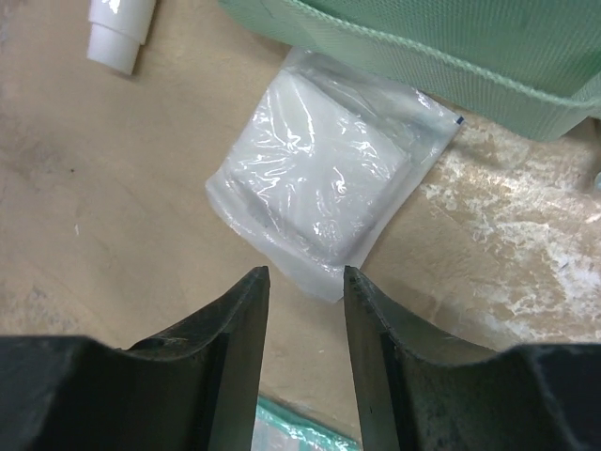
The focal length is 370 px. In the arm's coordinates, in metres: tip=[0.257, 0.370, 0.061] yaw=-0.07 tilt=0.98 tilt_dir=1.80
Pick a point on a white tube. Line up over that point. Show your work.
White tube: at (119, 23)
Going straight down, the gripper lands at: (336, 270)
Error right in the image ≈ -0.119 m
Error up in the image ≈ 0.138 m
Image right, in the arm's axes = (cos(yaw), sin(yaw)) = (cos(-0.07), sin(-0.07)) = (0.998, -0.070)
Image up, in the arm's axes = (-sin(yaw), cos(yaw)) = (0.070, 0.998)
Move = error right * image right + error up * image up = -0.119 * (0.998, -0.070) + 0.138 * (0.070, 0.998) = (-0.109, 0.146) m
Target = tip + move = (0.257, 0.370) + (-0.109, 0.146) = (0.148, 0.516) m
Length of the move = sqrt((-0.109)^2 + 0.146^2) = 0.182 m
Already lined up (within 0.02 m)? 0.182 >= 0.02, so no
